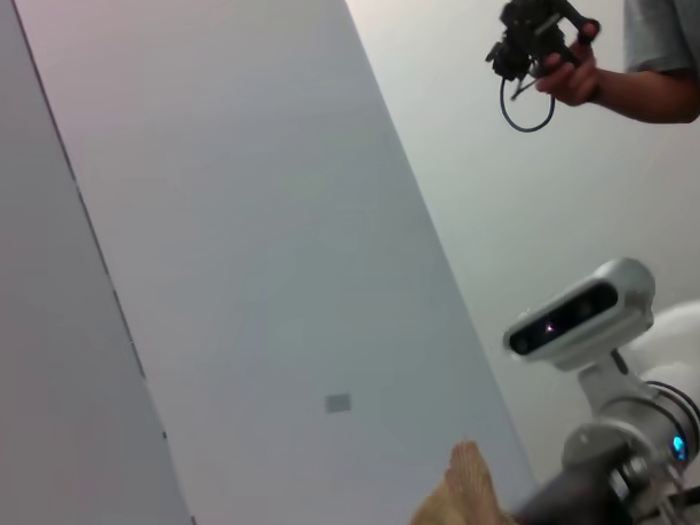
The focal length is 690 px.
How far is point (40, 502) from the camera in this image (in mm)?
605

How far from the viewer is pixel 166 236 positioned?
2.772 ft

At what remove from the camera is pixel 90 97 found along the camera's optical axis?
2.789ft

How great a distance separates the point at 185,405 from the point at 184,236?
20.3cm

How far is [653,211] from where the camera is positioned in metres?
2.168

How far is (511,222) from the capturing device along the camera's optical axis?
236.5 cm

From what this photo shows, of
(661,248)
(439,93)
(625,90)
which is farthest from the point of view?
(439,93)

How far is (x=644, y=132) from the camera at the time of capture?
2.159 m

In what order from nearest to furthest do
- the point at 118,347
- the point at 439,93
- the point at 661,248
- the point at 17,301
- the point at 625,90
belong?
1. the point at 17,301
2. the point at 118,347
3. the point at 625,90
4. the point at 661,248
5. the point at 439,93

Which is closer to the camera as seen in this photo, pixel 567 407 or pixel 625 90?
pixel 625 90

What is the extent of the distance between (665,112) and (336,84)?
0.483 meters

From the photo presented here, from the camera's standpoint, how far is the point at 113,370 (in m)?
0.793

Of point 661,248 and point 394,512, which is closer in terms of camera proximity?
point 394,512

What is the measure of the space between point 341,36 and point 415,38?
1643mm

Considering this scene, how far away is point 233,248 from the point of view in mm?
858

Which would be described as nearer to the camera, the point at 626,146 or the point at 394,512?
the point at 394,512

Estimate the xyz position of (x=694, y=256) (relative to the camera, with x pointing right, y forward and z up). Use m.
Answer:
(1.032, 2.128, 0.017)

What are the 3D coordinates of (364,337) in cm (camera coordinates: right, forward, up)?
(1.8, 87.1, -9.5)

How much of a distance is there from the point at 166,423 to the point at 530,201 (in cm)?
176.5

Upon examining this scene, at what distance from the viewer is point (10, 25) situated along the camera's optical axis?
82.9 centimetres

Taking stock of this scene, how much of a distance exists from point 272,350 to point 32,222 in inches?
12.11

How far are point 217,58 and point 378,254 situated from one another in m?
0.323

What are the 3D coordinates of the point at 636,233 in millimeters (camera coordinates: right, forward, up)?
(887, 2195, 89)
